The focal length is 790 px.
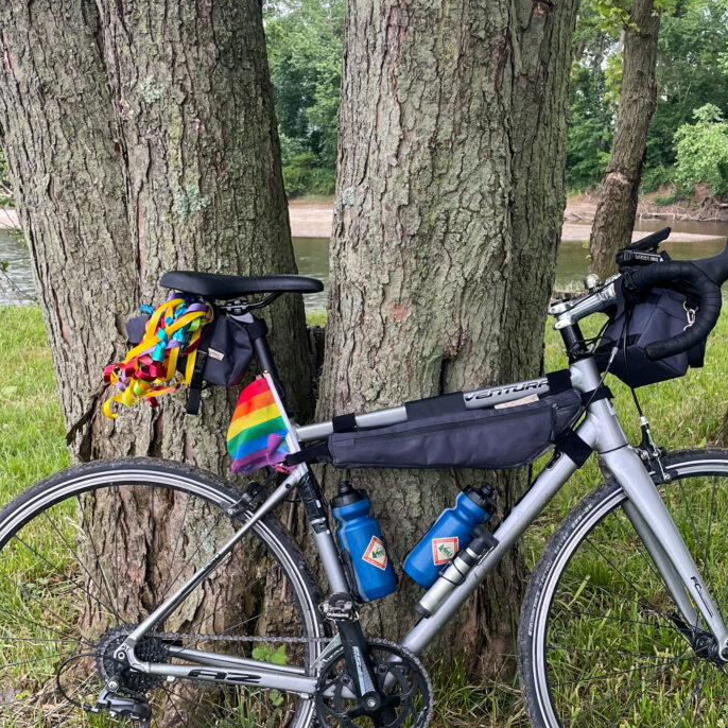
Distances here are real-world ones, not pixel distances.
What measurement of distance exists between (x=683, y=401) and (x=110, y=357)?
3738mm

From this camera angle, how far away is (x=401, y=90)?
2137 millimetres

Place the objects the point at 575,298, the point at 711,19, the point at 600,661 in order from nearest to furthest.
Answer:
the point at 575,298
the point at 600,661
the point at 711,19

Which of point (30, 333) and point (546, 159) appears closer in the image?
point (546, 159)

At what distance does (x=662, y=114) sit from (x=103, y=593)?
41903 millimetres

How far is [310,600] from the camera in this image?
7.00 ft

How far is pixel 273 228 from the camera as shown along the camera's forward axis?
7.99 ft

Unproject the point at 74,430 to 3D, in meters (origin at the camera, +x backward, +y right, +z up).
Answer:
(-2.51, -0.89, -0.21)

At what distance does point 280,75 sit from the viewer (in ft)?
127

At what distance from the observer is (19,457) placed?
442 centimetres

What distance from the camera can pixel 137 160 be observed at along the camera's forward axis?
7.59 feet

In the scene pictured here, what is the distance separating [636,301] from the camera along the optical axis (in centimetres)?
197

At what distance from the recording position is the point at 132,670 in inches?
84.2

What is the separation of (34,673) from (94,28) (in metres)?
2.01

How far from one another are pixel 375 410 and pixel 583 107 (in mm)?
40713

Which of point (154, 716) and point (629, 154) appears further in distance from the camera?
point (629, 154)

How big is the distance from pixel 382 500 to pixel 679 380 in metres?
4.10

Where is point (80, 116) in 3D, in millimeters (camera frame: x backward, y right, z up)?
(-2354, -800, 698)

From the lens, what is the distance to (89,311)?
2.46 m

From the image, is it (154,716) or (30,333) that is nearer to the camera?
(154,716)

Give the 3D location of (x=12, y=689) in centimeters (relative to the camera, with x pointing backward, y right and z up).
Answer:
(-257, -113, -105)

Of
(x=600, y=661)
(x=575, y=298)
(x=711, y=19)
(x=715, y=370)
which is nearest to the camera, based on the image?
(x=575, y=298)

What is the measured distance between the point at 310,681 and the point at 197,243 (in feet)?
4.14
